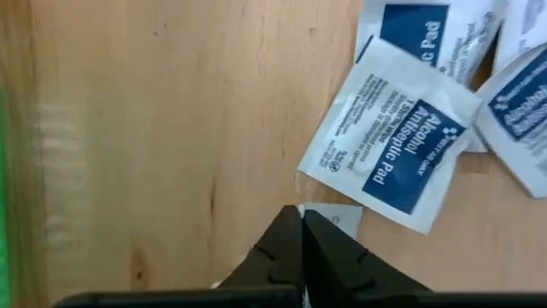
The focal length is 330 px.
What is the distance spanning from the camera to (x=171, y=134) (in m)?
0.120

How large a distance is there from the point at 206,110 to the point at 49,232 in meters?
0.076

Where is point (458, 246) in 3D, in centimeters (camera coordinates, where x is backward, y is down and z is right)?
(-11.9, 3.4, 6.8)

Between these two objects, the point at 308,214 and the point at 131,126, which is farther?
the point at 131,126

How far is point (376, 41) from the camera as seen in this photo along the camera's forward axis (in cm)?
10.6

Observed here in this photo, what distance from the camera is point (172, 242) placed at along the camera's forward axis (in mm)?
123

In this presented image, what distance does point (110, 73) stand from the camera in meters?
0.119

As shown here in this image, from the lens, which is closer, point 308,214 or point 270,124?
point 308,214

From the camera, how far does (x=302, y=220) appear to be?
0.312 feet

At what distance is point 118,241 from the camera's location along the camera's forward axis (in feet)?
0.405

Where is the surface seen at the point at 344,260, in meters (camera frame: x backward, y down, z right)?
(-0.069, 0.023, 0.015)

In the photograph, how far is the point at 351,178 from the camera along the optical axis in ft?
0.380

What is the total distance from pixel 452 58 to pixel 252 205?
0.269ft

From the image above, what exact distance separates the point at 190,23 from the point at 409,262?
0.117m

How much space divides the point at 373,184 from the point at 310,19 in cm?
6.1

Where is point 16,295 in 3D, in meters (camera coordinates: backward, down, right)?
(-0.126, 0.055, -0.100)

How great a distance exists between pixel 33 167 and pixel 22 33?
4.9 cm

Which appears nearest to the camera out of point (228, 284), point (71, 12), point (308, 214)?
point (228, 284)

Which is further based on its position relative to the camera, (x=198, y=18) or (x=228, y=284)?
(x=198, y=18)

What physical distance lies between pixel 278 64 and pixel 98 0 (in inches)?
2.66

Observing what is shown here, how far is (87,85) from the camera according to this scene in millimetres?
120

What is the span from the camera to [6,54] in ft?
0.393

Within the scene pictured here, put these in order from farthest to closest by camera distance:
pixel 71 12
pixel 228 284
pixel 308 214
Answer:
pixel 71 12 > pixel 308 214 > pixel 228 284
